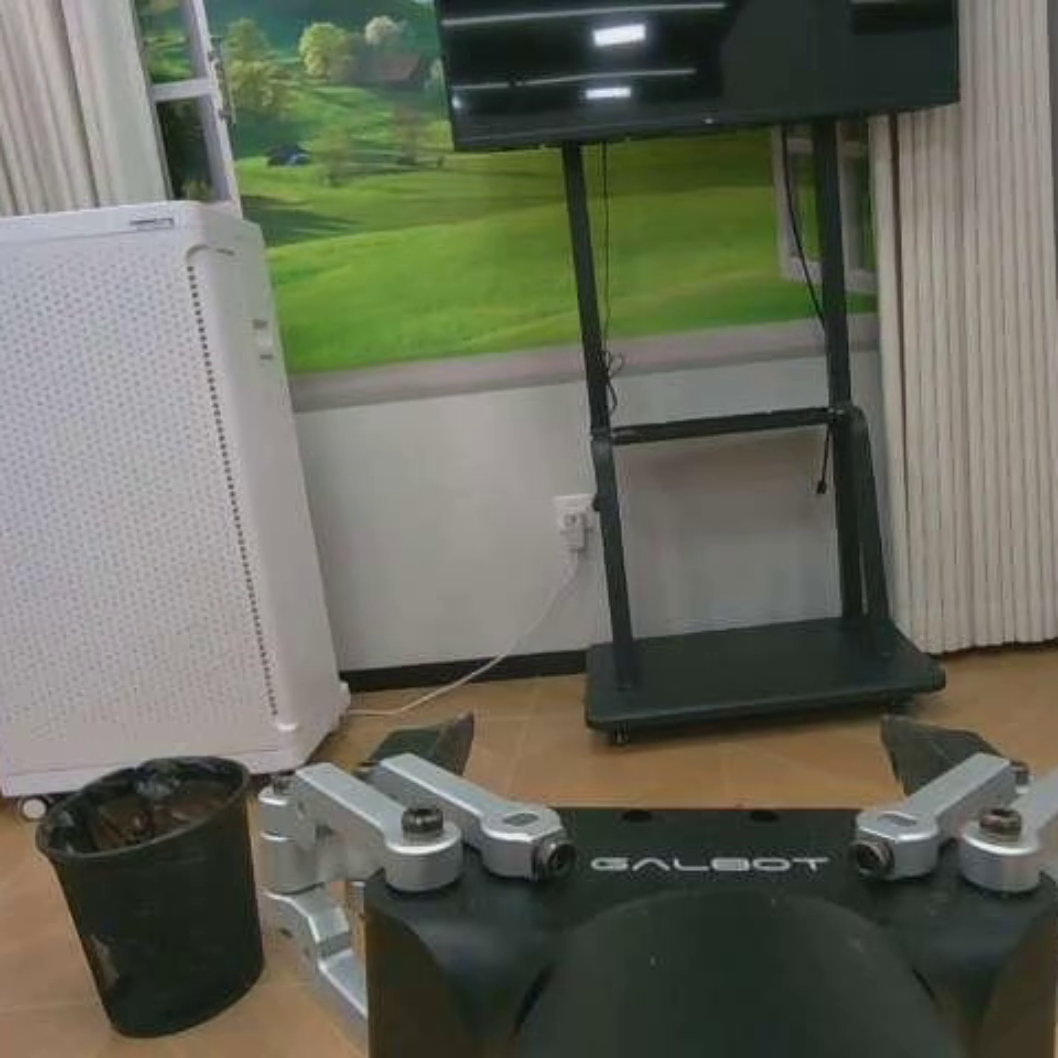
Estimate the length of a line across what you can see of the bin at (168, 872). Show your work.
True size ≈ 32.9 cm
Opposite edges: (126, 767), (224, 1008)
Size in the image = √((224 − 126)² + (1008 − 767)²) = 260 px
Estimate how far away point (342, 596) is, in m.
2.06
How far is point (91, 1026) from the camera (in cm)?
106.2
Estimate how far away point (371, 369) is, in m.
1.94
